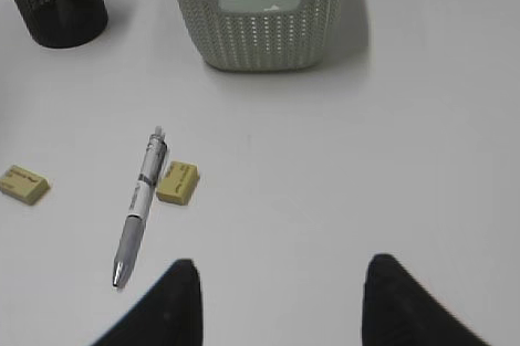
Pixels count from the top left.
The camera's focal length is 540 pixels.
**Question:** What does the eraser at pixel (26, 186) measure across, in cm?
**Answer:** 3.1 centimeters

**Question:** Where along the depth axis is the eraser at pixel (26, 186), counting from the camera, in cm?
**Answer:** Approximately 40.7 centimeters.

